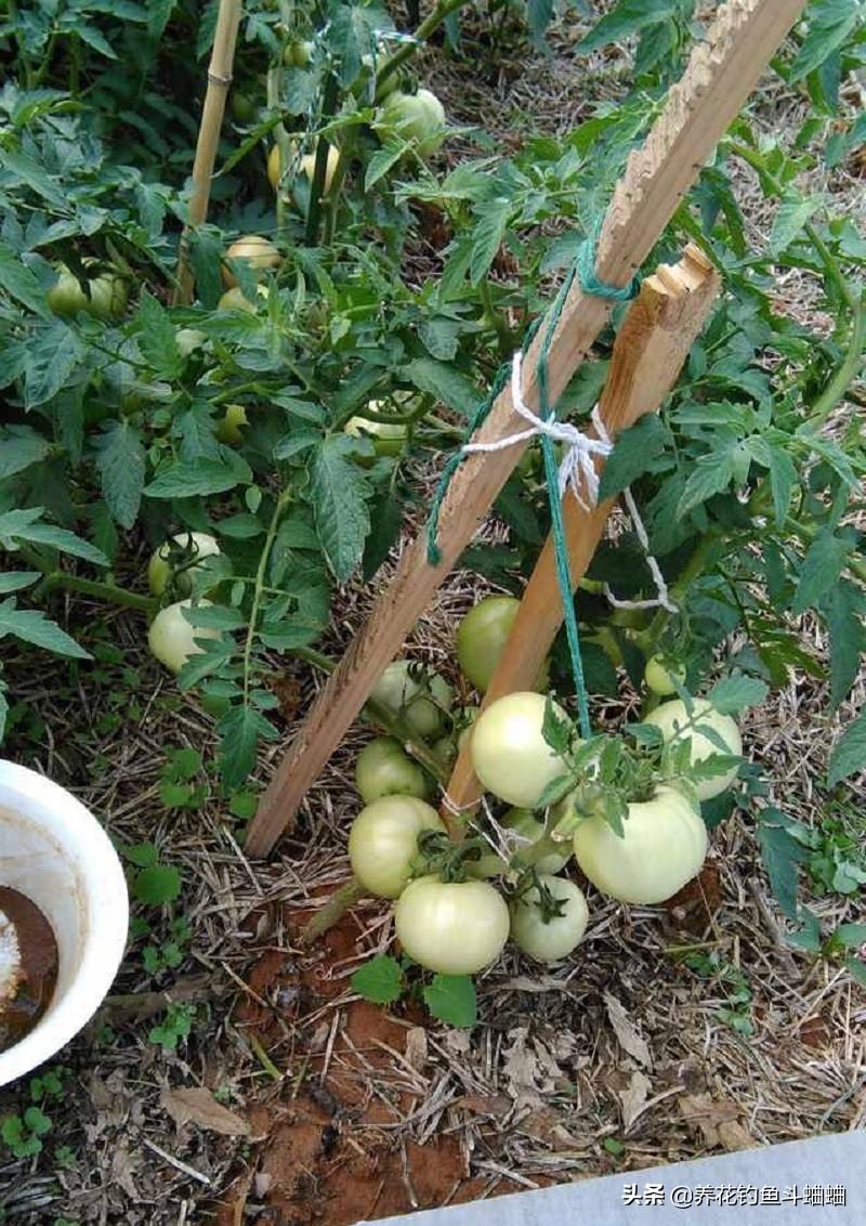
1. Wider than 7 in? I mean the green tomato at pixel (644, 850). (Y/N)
N
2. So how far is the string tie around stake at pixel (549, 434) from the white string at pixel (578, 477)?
Around 1.9 in
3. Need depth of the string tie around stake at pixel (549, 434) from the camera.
Around 39.4 in
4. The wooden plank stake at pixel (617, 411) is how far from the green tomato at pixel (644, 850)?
Around 9.6 in
